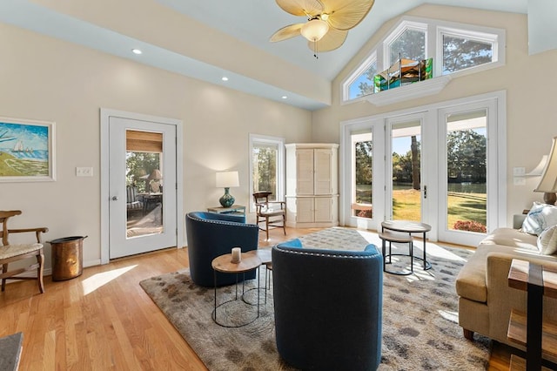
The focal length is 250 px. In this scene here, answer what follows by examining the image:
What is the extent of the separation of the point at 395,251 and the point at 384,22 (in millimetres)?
4553

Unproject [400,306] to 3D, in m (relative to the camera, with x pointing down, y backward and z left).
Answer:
(1.14, -2.36, -1.15)

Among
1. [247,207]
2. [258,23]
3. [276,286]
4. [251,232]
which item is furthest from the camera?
[247,207]

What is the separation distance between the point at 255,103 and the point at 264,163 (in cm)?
134

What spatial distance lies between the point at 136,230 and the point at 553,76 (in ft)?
21.3

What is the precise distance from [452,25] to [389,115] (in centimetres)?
171

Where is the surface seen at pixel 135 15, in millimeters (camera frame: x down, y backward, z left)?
(-2198, -3232, 1849)

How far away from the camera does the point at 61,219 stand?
3.27 meters

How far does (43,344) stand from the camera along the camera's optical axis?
1887 millimetres

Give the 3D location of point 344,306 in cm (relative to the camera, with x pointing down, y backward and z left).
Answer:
(67, -139, -36)

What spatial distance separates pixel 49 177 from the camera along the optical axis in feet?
10.4

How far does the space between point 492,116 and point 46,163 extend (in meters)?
6.48

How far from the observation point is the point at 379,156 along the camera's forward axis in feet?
17.7

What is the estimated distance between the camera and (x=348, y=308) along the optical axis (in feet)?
4.55

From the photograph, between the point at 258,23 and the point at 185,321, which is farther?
the point at 258,23

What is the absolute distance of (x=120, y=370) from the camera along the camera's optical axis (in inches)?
64.3

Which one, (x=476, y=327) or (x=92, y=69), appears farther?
(x=92, y=69)

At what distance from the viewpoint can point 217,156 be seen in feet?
15.9

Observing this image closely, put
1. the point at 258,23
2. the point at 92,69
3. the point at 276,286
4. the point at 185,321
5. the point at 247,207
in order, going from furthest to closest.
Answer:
the point at 247,207
the point at 258,23
the point at 92,69
the point at 185,321
the point at 276,286

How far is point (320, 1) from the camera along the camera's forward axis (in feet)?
6.93

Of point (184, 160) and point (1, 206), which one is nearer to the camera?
point (1, 206)

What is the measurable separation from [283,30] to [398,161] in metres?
3.63

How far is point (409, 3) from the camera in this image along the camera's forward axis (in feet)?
15.0
